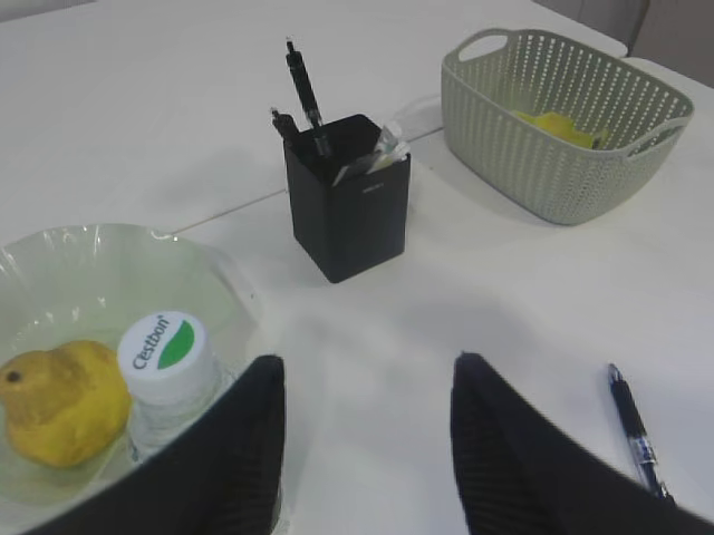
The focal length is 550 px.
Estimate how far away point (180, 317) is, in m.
0.210
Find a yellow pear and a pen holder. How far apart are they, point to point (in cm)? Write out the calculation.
Yellow pear: at (65, 398), depth ≈ 31.2 cm
Pen holder: at (348, 223), depth ≈ 42.0 cm
Gap across the image ≈ 18.9 cm
Depth gap = 42.0 - 31.2 = 10.8 cm
Straight-line distance = sqrt(gap across the image^2 + depth gap^2) = sqrt(18.9^2 + 10.8^2) = 21.8 cm
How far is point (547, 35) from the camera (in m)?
0.591
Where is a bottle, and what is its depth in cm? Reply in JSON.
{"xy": [174, 373], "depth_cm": 19.4}
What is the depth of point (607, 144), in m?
0.570
